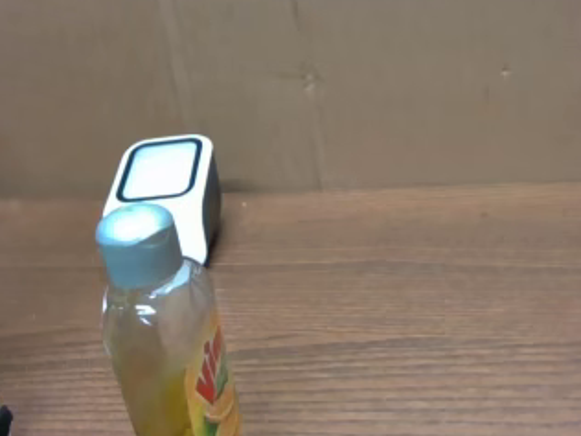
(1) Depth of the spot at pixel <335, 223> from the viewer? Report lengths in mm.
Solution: Around 574mm.
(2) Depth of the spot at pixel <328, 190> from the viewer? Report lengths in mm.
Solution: Around 654mm.
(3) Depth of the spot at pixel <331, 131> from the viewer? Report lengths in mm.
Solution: Around 626mm.
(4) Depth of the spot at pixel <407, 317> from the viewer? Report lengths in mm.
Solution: Around 423mm.
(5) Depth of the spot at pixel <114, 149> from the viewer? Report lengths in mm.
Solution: Around 709mm.
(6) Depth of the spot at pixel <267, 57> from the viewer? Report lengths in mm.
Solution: Around 610mm.
